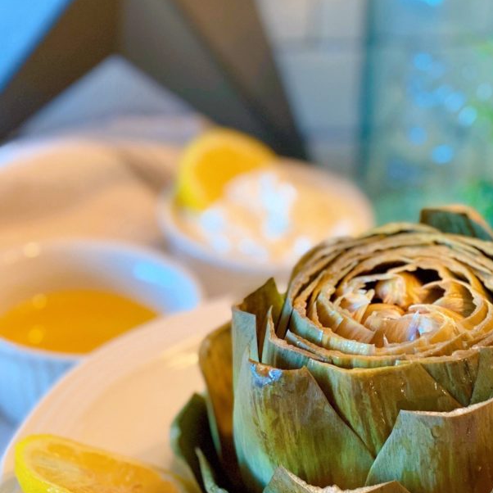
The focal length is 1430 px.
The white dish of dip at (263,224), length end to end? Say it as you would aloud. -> Eight centimetres
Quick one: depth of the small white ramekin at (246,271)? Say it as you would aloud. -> Fifty-seven centimetres
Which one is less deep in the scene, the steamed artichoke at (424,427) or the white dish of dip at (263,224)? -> The steamed artichoke
